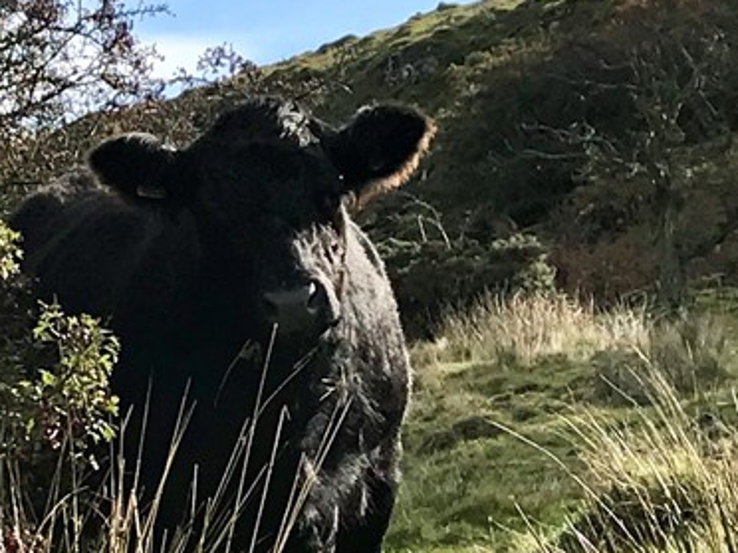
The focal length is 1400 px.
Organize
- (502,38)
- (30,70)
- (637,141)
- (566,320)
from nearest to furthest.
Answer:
(30,70) < (566,320) < (637,141) < (502,38)

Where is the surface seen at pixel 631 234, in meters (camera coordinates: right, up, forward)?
(5.21, 0.82, 27.71)

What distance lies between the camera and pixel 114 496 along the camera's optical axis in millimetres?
4838

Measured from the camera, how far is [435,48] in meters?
47.2

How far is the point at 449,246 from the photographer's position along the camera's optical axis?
23.2m

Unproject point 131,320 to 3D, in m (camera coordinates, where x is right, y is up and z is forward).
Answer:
(-1.02, -0.19, 6.01)

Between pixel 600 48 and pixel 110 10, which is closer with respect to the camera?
pixel 110 10

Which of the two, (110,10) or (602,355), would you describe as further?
(602,355)

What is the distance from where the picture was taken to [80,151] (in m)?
10.0

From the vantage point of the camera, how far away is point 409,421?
1206 cm

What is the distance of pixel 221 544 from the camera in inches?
208

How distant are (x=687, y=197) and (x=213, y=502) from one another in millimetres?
24714

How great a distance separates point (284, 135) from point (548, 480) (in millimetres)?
4089

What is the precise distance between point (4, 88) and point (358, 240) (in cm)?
399

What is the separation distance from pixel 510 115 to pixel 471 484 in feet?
92.1

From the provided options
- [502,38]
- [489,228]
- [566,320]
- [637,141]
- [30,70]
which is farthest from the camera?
[502,38]

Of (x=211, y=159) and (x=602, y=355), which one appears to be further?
(x=602, y=355)

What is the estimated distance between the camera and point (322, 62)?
53.9m

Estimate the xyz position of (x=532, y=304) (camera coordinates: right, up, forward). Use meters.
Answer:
(2.07, -0.35, 17.67)

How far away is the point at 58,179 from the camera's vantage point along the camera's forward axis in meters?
8.42

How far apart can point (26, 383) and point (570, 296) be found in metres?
20.3

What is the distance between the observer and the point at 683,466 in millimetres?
5892

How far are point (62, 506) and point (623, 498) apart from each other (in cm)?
325
